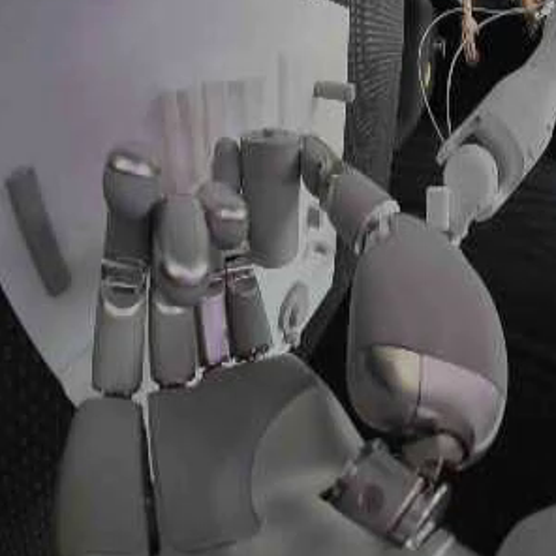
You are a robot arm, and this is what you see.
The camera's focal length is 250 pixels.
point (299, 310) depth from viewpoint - 34.1 centimetres
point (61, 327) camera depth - 11.3 centimetres
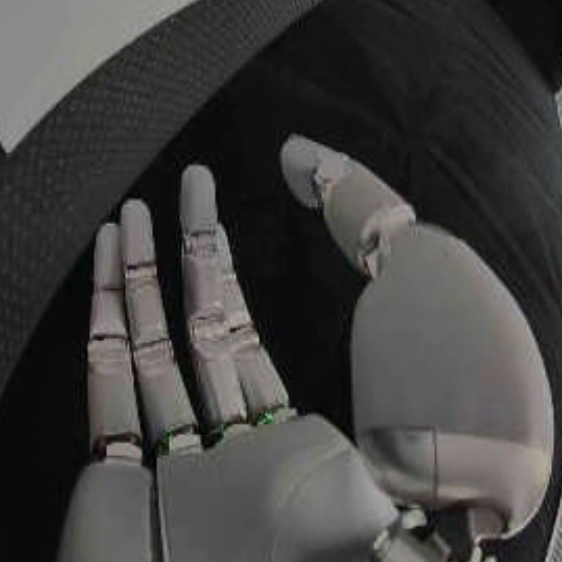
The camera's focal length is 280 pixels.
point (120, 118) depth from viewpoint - 18.0 centimetres
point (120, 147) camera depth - 19.8 centimetres
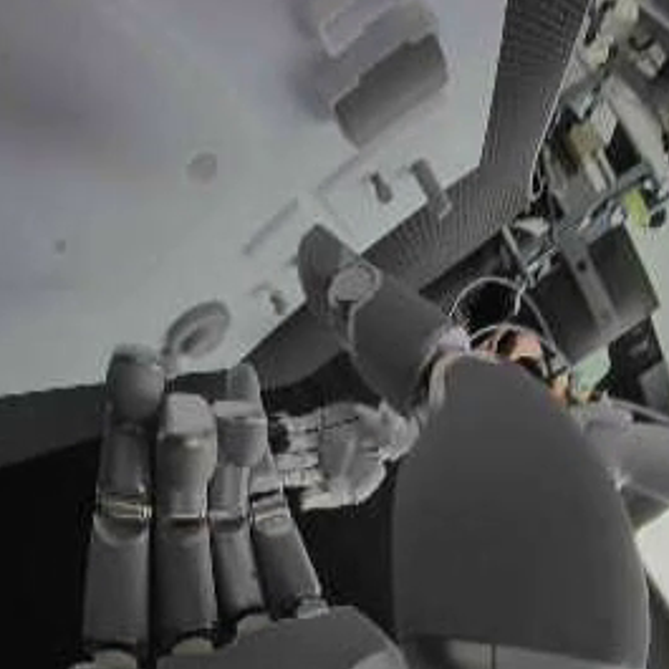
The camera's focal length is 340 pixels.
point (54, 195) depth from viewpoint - 11.8 centimetres
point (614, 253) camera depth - 105.0 centimetres
